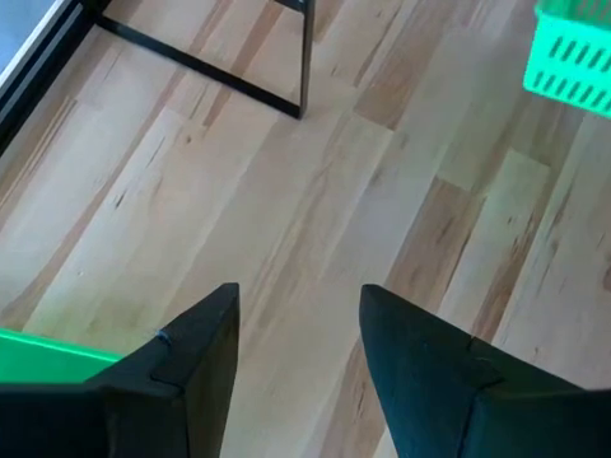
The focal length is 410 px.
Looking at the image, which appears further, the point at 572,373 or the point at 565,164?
the point at 565,164

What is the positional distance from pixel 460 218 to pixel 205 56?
0.815 feet

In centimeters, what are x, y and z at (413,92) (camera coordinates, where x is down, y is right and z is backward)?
(-11.4, 8.9, -35.2)

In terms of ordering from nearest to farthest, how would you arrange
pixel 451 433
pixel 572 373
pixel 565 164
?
pixel 451 433
pixel 572 373
pixel 565 164

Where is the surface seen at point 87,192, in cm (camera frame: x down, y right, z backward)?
(-2.9, -17.4, -31.5)

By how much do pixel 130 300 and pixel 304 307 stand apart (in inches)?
5.16

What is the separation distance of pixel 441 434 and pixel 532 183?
1.050ft

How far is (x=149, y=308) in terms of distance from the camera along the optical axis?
0.982 feet

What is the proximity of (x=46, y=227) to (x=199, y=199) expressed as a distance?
0.122m

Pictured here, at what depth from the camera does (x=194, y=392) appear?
0.194 feet

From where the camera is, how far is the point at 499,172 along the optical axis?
1.119 ft

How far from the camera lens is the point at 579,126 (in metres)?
0.354

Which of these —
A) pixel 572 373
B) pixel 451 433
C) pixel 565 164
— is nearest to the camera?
pixel 451 433

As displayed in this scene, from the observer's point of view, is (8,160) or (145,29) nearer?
(8,160)

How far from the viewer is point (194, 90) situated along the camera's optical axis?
0.340 meters

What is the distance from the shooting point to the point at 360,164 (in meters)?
0.335

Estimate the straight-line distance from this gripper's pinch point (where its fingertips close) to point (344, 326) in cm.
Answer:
20.5

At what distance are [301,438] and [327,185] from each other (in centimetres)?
18.8

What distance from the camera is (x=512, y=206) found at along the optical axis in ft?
1.100

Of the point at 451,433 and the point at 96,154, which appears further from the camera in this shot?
the point at 96,154

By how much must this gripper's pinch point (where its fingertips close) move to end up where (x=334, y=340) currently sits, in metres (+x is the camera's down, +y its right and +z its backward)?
(0.062, 0.020, -0.194)

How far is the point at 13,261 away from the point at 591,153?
46.6 centimetres

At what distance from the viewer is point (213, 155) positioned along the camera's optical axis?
32.9 centimetres

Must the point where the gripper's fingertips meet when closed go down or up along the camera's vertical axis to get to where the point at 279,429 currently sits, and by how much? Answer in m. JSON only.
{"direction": "down", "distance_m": 0.122}

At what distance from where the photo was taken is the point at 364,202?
328mm

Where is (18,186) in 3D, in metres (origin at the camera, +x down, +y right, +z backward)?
(-0.034, -0.231, -0.311)

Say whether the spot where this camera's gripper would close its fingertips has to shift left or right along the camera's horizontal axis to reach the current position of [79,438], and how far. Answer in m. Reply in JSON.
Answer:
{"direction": "left", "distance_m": 0.020}
